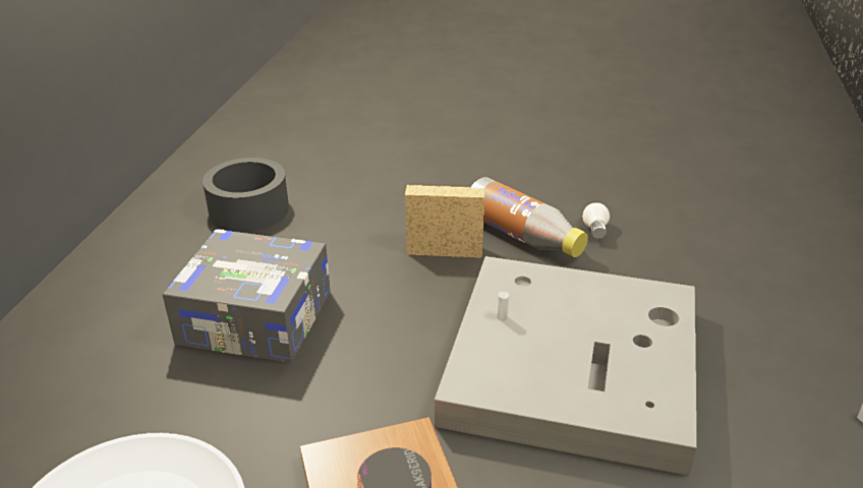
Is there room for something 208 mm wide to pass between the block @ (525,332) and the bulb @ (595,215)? no
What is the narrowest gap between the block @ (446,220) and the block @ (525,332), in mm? about 45 mm
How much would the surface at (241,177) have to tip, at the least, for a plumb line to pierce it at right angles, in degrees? about 90°
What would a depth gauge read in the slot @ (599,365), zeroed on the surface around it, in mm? about 27 mm
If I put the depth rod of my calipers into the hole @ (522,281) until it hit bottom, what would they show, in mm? about 6 mm
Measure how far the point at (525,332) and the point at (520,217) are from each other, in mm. about 193 mm
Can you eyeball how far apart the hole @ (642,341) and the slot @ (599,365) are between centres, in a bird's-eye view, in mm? about 56 mm
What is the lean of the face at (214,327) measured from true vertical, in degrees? about 0°
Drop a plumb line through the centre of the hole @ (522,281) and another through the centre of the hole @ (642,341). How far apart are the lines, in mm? about 138 mm
